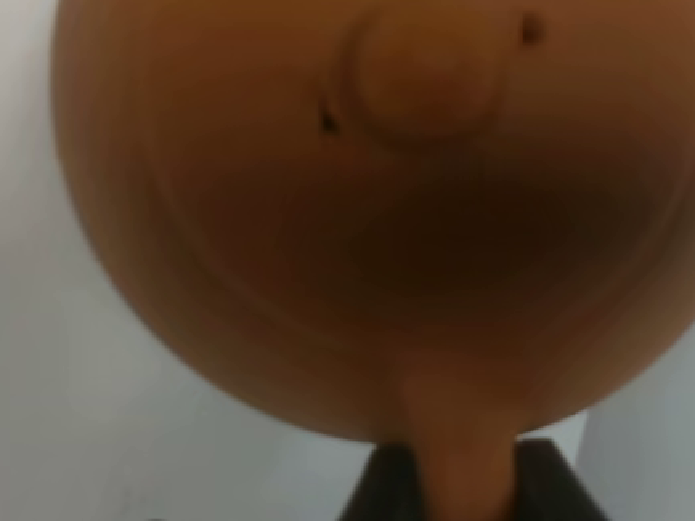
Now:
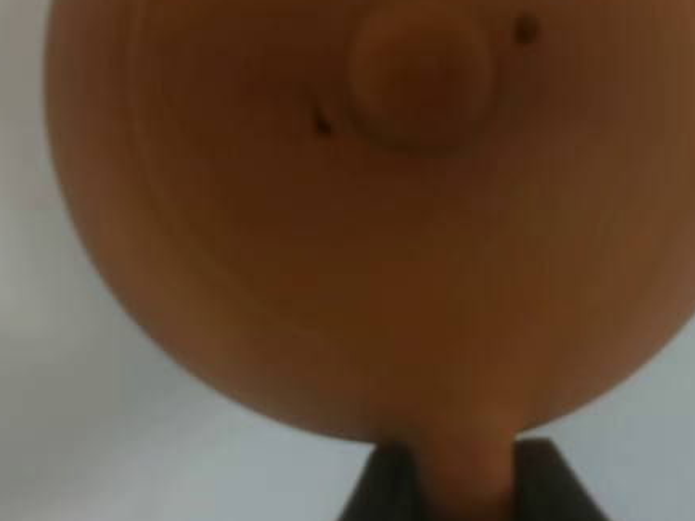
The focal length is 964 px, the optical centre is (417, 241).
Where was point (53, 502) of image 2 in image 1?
[271, 512]
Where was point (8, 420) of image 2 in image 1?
[205, 444]
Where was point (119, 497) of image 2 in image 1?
[332, 496]
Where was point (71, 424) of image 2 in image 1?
[264, 436]
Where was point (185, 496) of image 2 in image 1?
hidden
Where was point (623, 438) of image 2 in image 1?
out of view
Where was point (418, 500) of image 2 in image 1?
on the gripper
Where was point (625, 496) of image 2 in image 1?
out of view
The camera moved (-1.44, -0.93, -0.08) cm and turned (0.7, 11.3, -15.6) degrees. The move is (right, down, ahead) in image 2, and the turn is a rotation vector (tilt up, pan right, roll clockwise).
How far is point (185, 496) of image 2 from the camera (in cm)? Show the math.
Match in image 1: hidden, so can't triangulate
Depth ~ 26.9 cm
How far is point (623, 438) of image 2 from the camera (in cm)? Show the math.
Match in image 1: out of view, so can't triangulate
Depth ~ 38.2 cm
